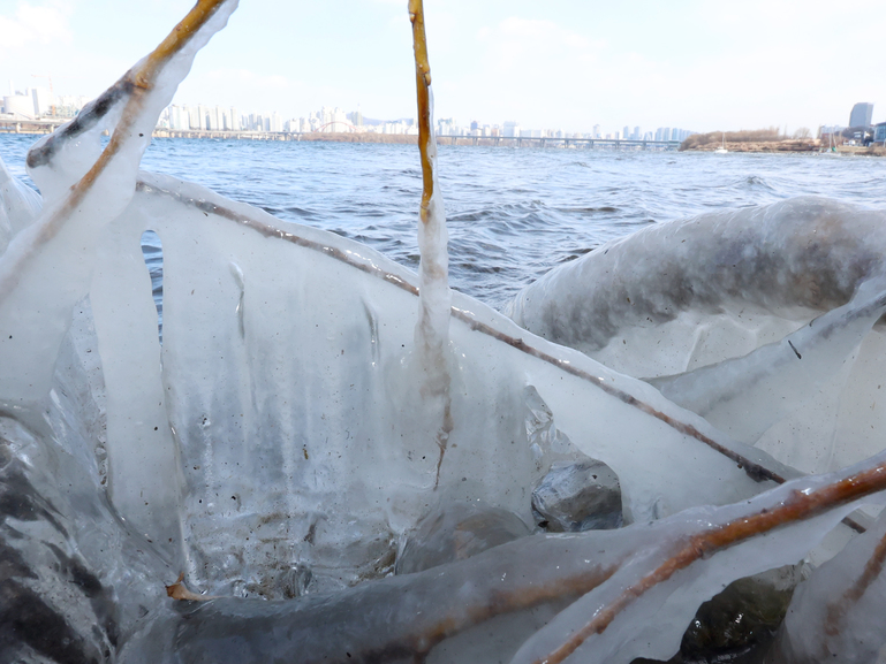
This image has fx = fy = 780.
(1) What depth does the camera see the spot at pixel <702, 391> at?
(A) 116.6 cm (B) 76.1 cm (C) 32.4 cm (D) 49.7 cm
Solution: (B)
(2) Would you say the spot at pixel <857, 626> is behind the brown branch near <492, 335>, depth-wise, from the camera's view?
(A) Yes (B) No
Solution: (B)
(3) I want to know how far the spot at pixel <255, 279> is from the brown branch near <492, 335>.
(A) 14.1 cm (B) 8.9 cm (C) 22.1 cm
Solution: (C)
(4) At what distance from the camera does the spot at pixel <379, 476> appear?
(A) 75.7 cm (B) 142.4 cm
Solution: (A)
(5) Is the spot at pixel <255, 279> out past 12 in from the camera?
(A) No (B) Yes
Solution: (B)
